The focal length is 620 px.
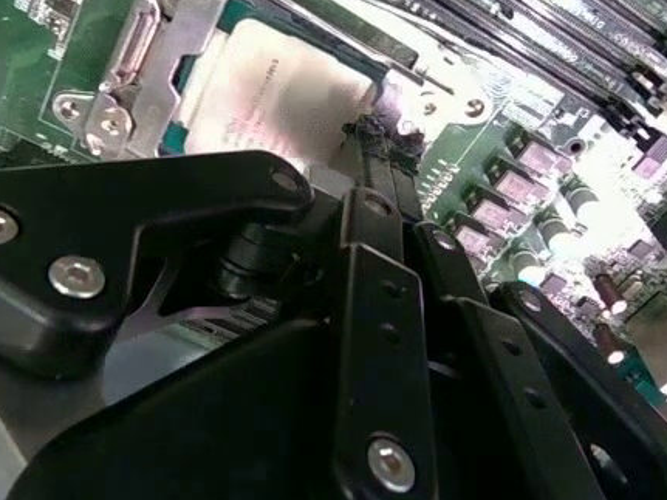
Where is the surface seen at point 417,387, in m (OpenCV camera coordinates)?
(0.010, 0.017, 0.076)

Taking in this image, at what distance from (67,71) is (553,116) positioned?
0.13 m

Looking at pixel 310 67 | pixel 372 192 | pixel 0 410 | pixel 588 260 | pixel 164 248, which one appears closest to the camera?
pixel 0 410

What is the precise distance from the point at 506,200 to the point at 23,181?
134mm

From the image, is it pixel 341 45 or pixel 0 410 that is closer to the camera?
pixel 0 410

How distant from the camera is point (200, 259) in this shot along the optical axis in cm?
10.7

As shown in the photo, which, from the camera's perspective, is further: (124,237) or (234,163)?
(234,163)

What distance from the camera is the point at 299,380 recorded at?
79 millimetres

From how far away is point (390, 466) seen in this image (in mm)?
65

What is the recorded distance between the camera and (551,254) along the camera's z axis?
191 mm

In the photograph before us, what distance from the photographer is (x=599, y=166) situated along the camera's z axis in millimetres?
174

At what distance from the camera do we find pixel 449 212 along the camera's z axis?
183mm

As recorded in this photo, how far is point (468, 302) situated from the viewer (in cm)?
10.2

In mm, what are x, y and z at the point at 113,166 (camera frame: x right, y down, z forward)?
(-33, -13, 91)

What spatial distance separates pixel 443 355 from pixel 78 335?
0.06m

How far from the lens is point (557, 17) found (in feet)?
0.48

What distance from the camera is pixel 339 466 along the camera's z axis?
0.205 ft

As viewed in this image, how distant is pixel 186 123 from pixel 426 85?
63mm

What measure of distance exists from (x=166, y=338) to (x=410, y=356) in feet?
0.46

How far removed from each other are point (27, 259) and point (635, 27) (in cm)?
14.4

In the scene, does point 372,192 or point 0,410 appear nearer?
point 0,410

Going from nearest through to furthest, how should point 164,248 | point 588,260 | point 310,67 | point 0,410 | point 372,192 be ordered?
point 0,410
point 164,248
point 372,192
point 310,67
point 588,260

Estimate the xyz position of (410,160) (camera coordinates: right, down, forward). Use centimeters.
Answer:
(2.0, -2.3, 15.7)
